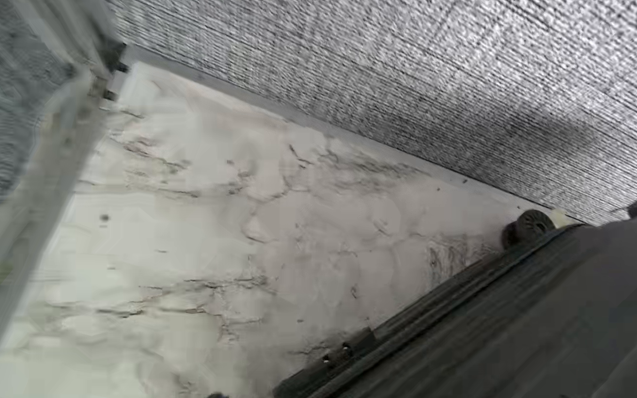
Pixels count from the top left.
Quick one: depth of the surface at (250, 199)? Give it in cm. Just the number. 33.6
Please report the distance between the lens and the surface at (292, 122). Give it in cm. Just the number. 36.7
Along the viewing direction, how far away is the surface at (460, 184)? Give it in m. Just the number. 0.386
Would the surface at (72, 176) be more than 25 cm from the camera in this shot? Yes
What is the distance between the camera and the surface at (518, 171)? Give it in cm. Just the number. 36.2
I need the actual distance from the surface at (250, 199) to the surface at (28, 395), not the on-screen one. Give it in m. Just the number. 0.204
